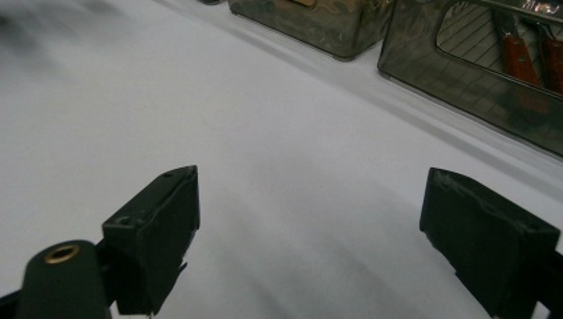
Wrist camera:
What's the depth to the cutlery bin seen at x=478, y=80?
It's about 6.5 in away.

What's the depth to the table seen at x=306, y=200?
It's about 5.6 in away.

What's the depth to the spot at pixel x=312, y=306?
It's about 4.4 in away.

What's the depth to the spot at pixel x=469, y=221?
It's about 2.9 in away.

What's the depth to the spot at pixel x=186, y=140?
It's about 6.8 in away.

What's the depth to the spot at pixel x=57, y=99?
It's about 8.0 in away.

